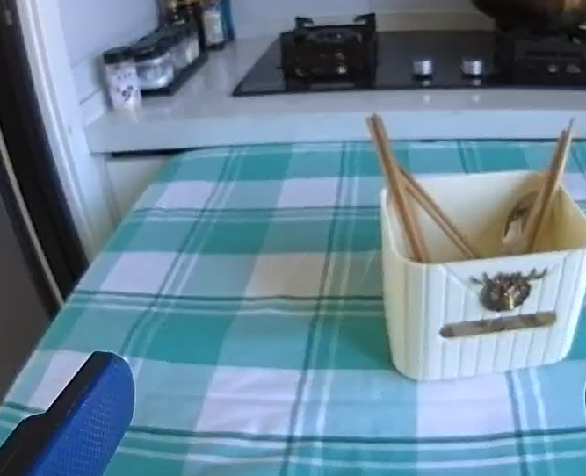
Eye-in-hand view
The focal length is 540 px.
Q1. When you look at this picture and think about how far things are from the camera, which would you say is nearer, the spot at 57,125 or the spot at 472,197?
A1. the spot at 472,197

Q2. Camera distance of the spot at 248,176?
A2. 0.774 m

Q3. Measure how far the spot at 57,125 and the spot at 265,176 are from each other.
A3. 0.365 m

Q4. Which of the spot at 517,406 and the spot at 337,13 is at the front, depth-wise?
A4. the spot at 517,406

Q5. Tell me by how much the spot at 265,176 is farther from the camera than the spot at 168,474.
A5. 0.381 m

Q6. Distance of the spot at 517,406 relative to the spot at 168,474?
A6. 0.281 m

